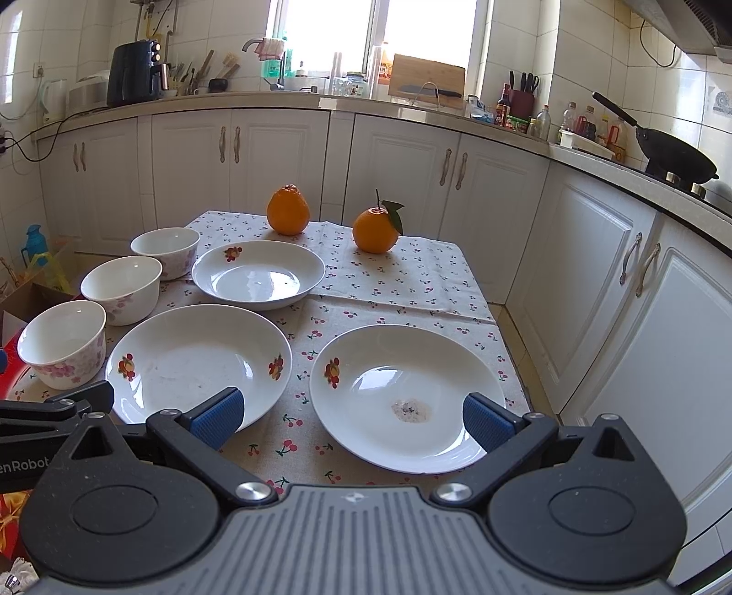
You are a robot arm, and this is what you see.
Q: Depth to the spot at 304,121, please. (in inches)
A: 42.3
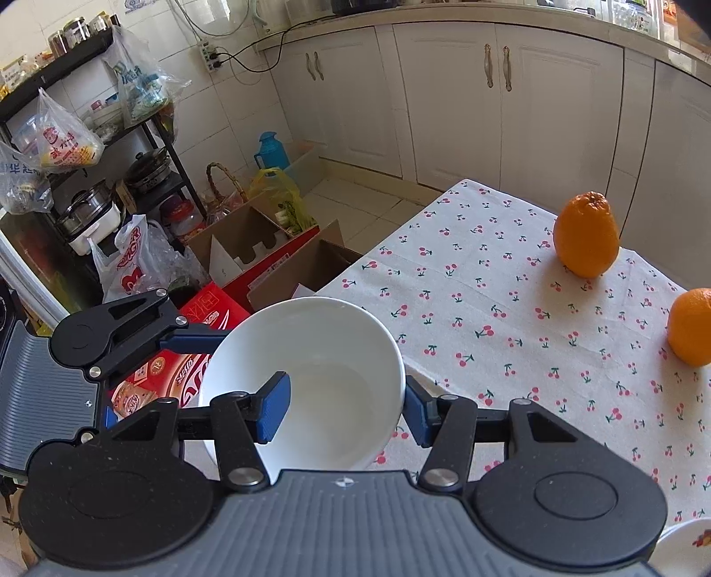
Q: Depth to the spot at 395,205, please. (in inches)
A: 56.4
